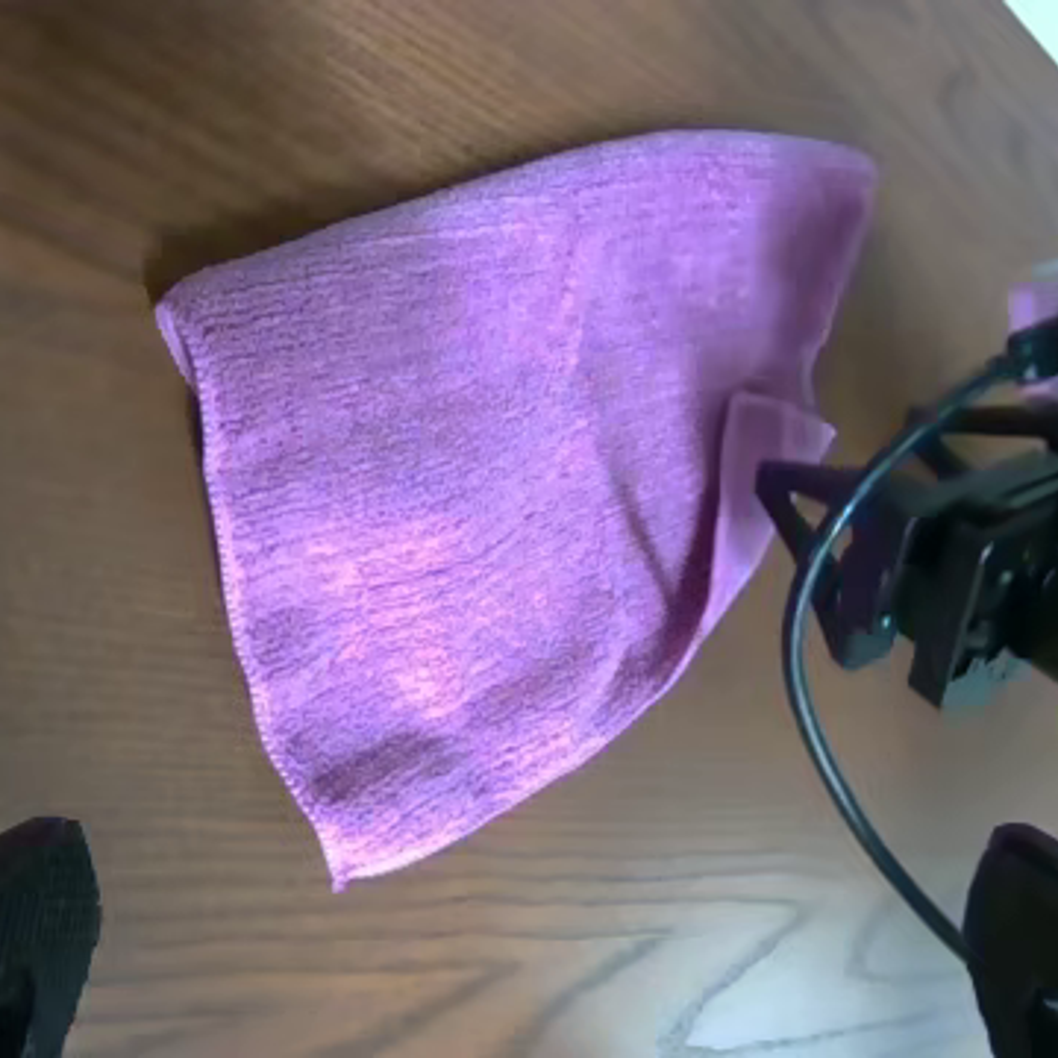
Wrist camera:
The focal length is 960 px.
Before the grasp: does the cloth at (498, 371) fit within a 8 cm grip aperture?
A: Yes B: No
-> B
